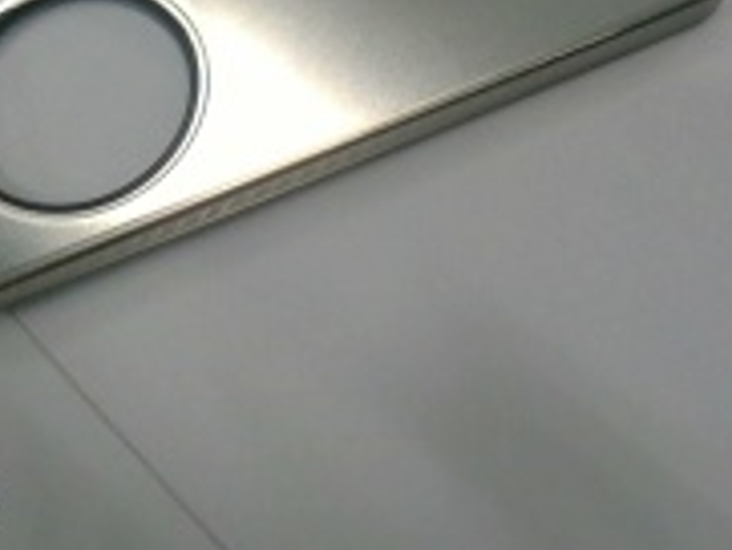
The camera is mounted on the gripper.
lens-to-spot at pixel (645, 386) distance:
15.6 cm
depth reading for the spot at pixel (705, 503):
15.0 cm
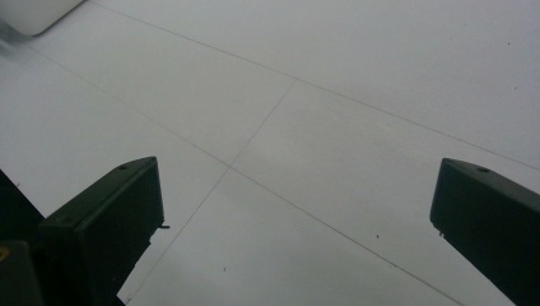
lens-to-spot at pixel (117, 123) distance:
24.8 cm
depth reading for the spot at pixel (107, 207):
6.5 cm
